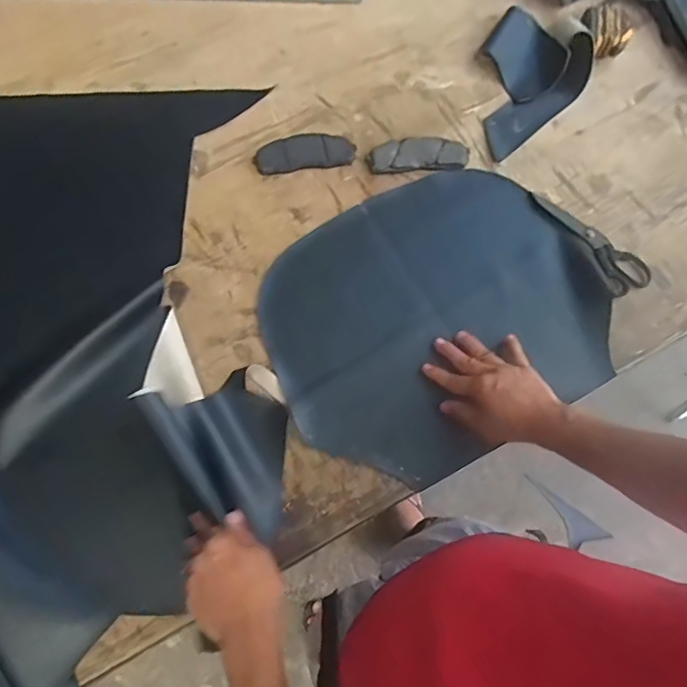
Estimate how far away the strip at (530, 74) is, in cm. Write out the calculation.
Edges: (512, 6), (511, 153)
True size ≈ 22.2 cm
Apparent size = √((512 − 511)² + (153 − 6)²) = 147 px
Focal length ≈ 520 px
Depth = focal length × true size ÷ apparent size = 520 × 22.2 ÷ 147 = 78.5 cm
